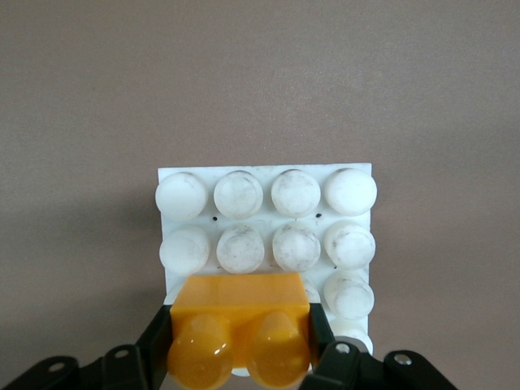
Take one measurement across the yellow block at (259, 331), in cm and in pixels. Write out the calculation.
True span ≈ 6.0 cm
Edge pixels: (173, 333), (307, 330)
Apparent span = √((307 - 173)² + (333 - 330)²) = 134 px
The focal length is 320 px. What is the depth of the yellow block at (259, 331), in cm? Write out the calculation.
Distance from the camera = focal length × true span / apparent span = 320 × 6.0 / 134 = 14.3 cm
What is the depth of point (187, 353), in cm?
12.4
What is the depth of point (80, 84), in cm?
18.3
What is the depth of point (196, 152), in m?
0.190
